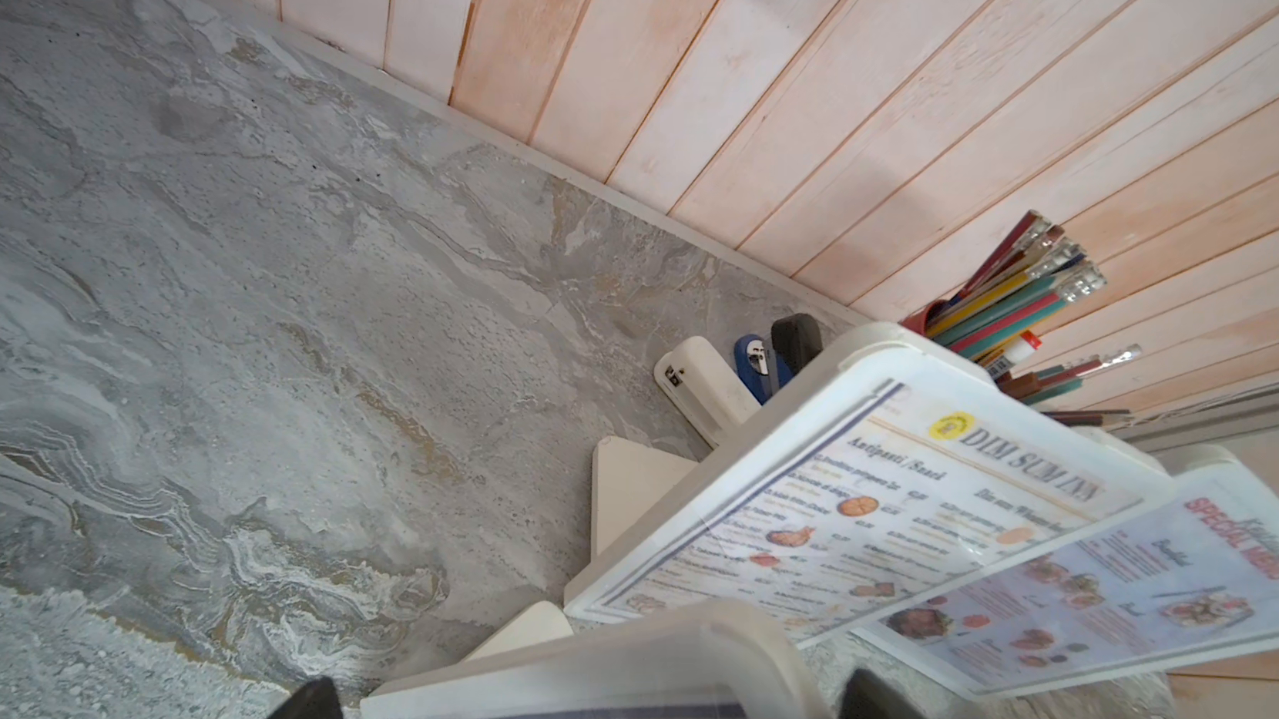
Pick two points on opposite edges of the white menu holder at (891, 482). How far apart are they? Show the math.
True size ≈ 21.0 cm
Edge pixels: (565, 592), (1030, 409)
Apparent size = √((1030 - 565)² + (592 - 409)²) = 500 px
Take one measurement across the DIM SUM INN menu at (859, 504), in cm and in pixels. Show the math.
True size ≈ 22.2 cm
Edge pixels: (583, 617), (1056, 425)
Apparent size = √((1056 - 583)² + (617 - 425)²) = 510 px
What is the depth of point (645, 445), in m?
0.348
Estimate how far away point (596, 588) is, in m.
0.261
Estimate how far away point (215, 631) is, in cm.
22.5
